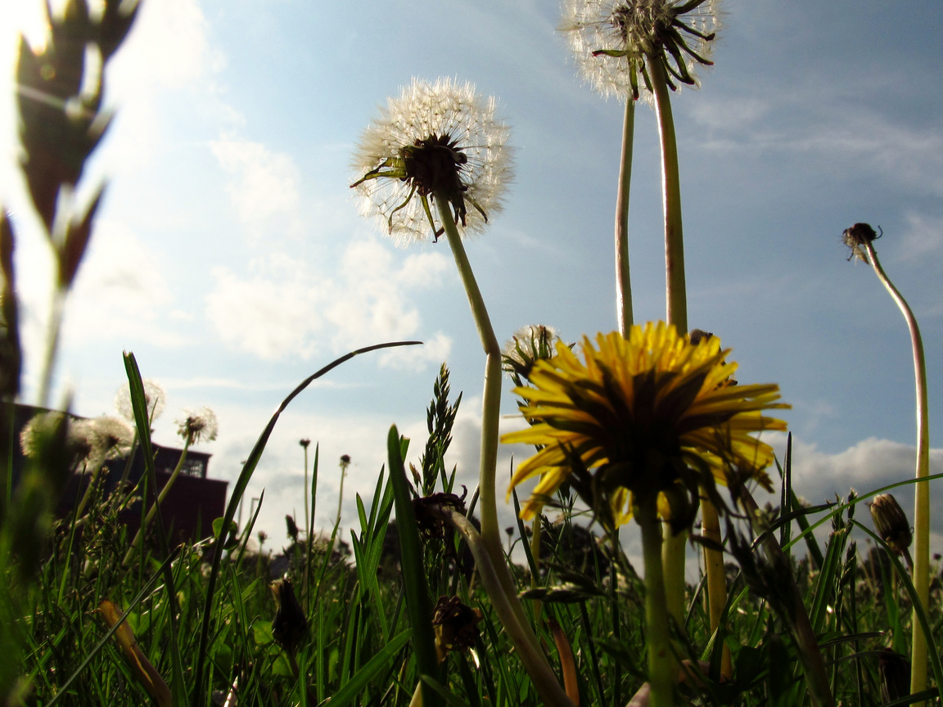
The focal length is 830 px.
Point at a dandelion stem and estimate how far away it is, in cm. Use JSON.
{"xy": [490, 452], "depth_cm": 24.0}
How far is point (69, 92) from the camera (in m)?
0.10
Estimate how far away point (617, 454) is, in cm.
15.8
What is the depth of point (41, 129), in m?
0.10
